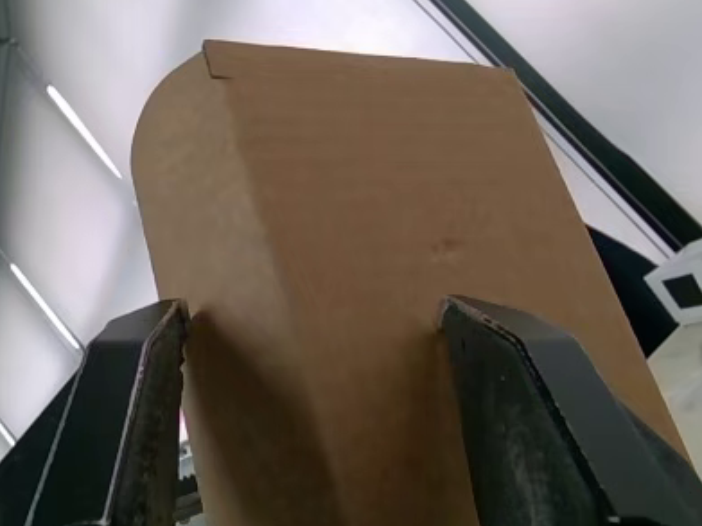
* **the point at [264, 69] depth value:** 10.9 cm
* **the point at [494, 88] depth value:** 14.0 cm
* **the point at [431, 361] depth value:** 10.0 cm
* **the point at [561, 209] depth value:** 13.7 cm
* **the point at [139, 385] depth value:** 6.9 cm
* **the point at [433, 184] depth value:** 11.7 cm
